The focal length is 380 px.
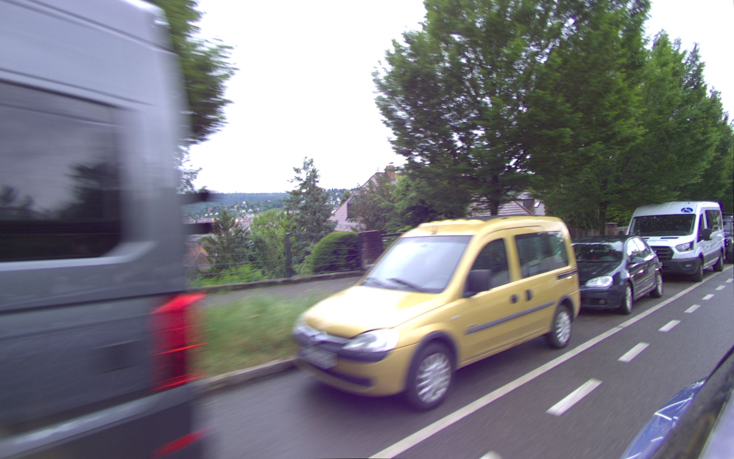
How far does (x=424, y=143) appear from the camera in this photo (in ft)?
27.1

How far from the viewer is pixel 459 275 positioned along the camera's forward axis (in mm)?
5988

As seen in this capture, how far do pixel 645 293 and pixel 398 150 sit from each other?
585 cm

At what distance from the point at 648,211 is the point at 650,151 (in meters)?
2.19

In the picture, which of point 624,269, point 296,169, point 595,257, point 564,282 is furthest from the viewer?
point 296,169

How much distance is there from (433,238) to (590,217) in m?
21.9

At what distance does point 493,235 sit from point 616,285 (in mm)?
4250

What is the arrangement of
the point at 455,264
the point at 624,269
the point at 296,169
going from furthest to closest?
the point at 296,169 > the point at 624,269 > the point at 455,264

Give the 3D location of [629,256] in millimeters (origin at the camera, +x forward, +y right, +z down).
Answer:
(7629, 5367, 601)

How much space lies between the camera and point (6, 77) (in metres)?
1.50

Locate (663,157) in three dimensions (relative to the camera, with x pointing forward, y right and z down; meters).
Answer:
(12.66, 10.03, -2.18)

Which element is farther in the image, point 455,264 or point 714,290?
point 714,290

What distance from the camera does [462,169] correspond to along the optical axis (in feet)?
26.6

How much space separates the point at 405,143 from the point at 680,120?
30.4 feet

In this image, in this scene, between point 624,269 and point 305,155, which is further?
point 305,155

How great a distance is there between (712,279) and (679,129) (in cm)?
441

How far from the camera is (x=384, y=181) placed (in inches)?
875

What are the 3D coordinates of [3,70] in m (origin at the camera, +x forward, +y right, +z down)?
(1.46, -1.38, -0.57)

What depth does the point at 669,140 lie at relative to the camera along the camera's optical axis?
13114mm

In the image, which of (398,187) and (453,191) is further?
(398,187)

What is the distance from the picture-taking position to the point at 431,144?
874 centimetres

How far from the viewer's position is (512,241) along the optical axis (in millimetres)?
4440

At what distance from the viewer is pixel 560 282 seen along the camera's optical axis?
16.4 ft
